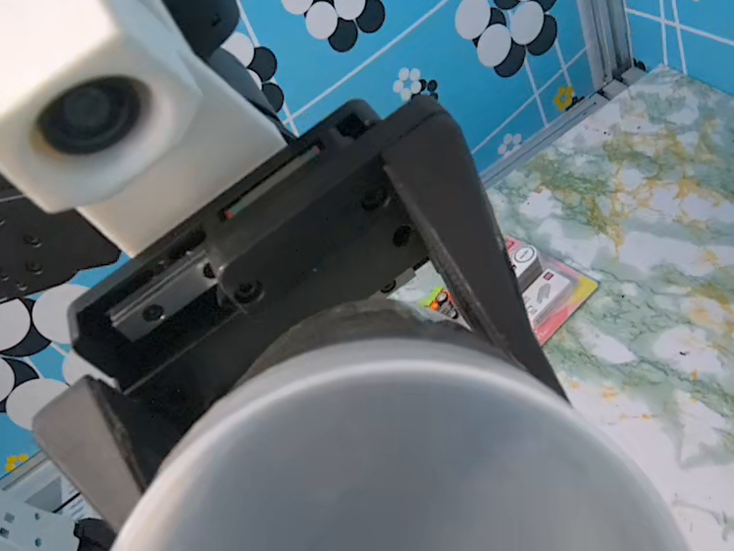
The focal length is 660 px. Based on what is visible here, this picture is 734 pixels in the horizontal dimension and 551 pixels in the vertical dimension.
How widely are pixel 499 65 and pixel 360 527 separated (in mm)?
819

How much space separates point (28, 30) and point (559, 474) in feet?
0.321

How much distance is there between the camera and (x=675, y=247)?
0.632m

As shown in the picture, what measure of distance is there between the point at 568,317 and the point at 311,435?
1.919 ft

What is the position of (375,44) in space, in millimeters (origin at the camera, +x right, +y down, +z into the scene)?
(12, -243, 765)

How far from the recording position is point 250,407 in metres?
0.081

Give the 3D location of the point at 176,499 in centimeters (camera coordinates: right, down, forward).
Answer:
(-2.4, 2.6, 8.1)

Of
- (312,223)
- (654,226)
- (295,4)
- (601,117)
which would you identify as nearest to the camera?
(312,223)

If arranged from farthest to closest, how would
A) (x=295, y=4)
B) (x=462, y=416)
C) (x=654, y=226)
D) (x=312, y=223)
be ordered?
(x=295, y=4)
(x=654, y=226)
(x=312, y=223)
(x=462, y=416)

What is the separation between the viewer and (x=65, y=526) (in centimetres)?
53.8

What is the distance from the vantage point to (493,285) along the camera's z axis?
0.153 meters

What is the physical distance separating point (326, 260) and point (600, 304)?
0.511 m

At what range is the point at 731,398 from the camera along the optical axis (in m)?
0.521

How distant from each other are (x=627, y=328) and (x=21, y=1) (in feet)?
1.906

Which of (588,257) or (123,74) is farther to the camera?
(588,257)

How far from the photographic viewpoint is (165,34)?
12.1cm

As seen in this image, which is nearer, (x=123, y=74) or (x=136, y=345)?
(x=123, y=74)

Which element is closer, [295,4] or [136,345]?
[136,345]

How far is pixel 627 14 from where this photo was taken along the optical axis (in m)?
0.808

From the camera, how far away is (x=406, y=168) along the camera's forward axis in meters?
0.159

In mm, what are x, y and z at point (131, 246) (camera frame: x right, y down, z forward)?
(-61, -7, 174)

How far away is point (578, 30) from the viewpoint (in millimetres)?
856

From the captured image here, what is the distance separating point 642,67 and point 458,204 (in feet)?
2.590
